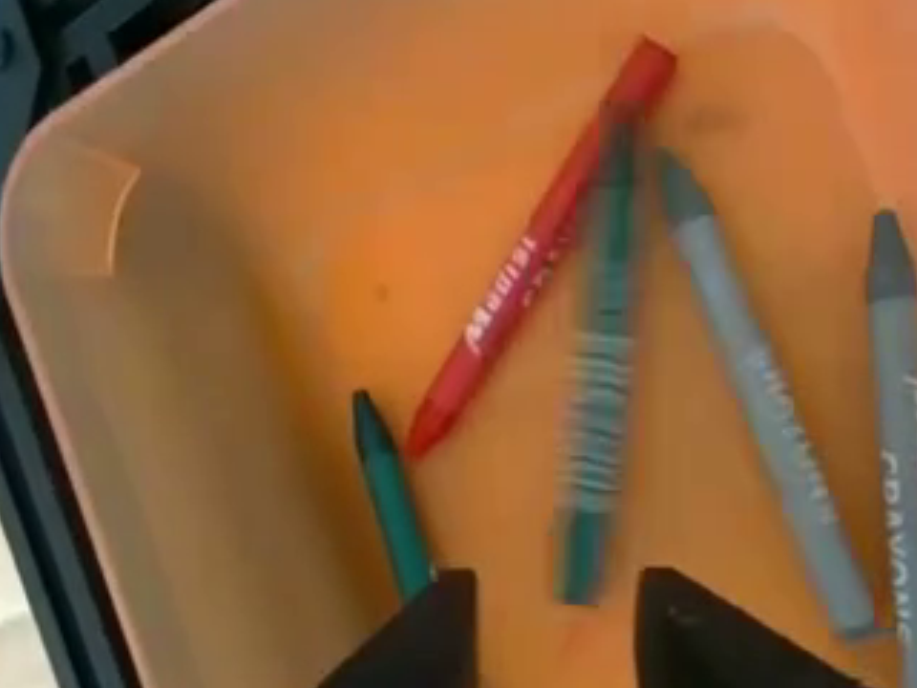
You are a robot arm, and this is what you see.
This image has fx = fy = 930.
Operator: Is the gap between the fingertips and the grey-blue stick at [757, 379] smaller than 32mm?
Robot: No
Operator: Is the gap between the fingertips and the short red crayon at [637, 87] smaller than 50mm?
Robot: No
